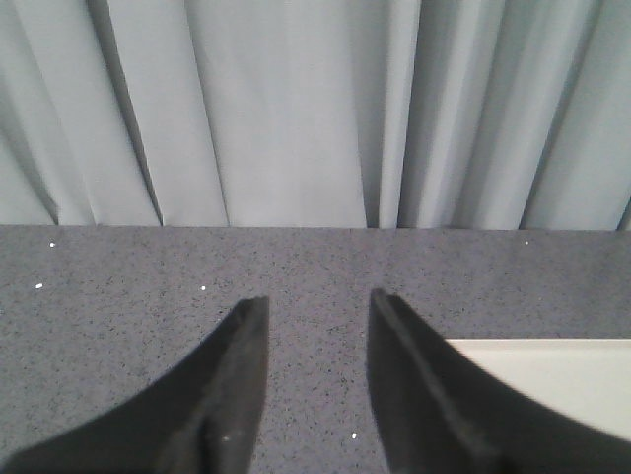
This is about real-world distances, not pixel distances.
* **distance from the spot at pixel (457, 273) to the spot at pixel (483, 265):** 3.9 cm
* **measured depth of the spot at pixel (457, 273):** 59.8 cm
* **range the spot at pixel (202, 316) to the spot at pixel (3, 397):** 19.1 cm
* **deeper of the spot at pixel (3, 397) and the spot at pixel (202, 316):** the spot at pixel (202, 316)
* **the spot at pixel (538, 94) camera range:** 56.6 cm
